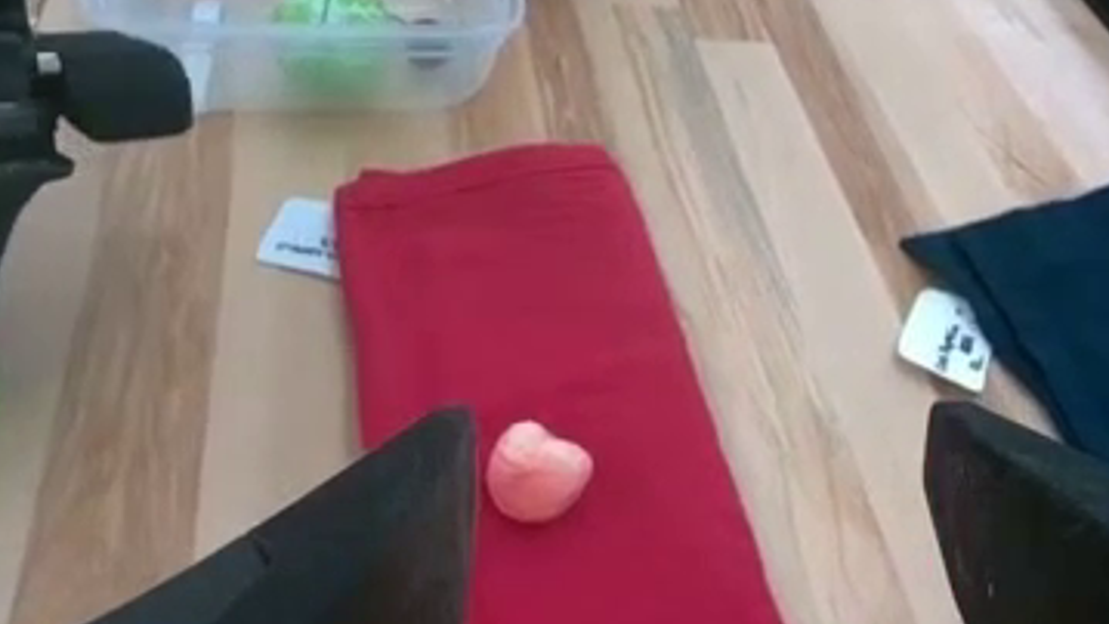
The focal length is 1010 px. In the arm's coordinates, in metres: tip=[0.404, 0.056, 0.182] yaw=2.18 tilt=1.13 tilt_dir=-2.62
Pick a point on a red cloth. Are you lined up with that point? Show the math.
Red cloth: pixel (505, 288)
Where the gripper would land if lowered vertically: below the image
Error right in the image ≈ -0.016 m
Error up in the image ≈ 0.189 m
Image right, in the arm's axes = (cos(yaw), sin(yaw)) = (cos(2.18), sin(2.18)) = (-0.572, 0.820)
Image up, in the arm's axes = (-sin(yaw), cos(yaw)) = (-0.820, -0.572)
Move = error right × image right + error up × image up = -0.016 × (-0.572, 0.820) + 0.189 × (-0.820, -0.572) = (-0.146, -0.121) m
Target = tip + move = (0.404, 0.056) + (-0.146, -0.121) = (0.258, -0.065) m
Length of the move = √((-0.146)² + (-0.121)²) = 0.190 m
Lined up (within 0.02 m)? 0.190 ≥ 0.02, so no
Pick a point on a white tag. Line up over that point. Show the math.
White tag: pixel (946, 344)
Where the gripper would land if lowered vertically: below the image
Error right in the image ≈ 0.162 m
Error up in the image ≈ 0.192 m
Image right, in the arm's axes = (cos(yaw), sin(yaw)) = (cos(2.18), sin(2.18)) = (-0.572, 0.820)
Image up, in the arm's axes = (-sin(yaw), cos(yaw)) = (-0.820, -0.572)
Move = error right × image right + error up × image up = 0.162 × (-0.572, 0.820) + 0.192 × (-0.820, -0.572) = (-0.250, 0.023) m
Target = tip + move = (0.404, 0.056) + (-0.250, 0.023) = (0.154, 0.079) m
Length of the move = √((-0.250)² + 0.023²) = 0.251 m
Lined up before the move (within 0.02 m)? 0.251 ≥ 0.02, so no
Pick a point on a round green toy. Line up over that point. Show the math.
Round green toy: pixel (335, 72)
Where the gripper would land if lowered vertically: below the image
Error right in the image ≈ -0.094 m
Error up in the image ≈ 0.283 m
Image right, in the arm's axes = (cos(yaw), sin(yaw)) = (cos(2.18), sin(2.18)) = (-0.572, 0.820)
Image up, in the arm's axes = (-sin(yaw), cos(yaw)) = (-0.820, -0.572)
Move = error right × image right + error up × image up = -0.094 × (-0.572, 0.820) + 0.283 × (-0.820, -0.572) = (-0.178, -0.239) m
Target = tip + move = (0.404, 0.056) + (-0.178, -0.239) = (0.226, -0.183) m
Length of the move = √((-0.178)² + (-0.239)²) = 0.298 m
Lined up before the move (within 0.02 m)? 0.298 ≥ 0.02, so no
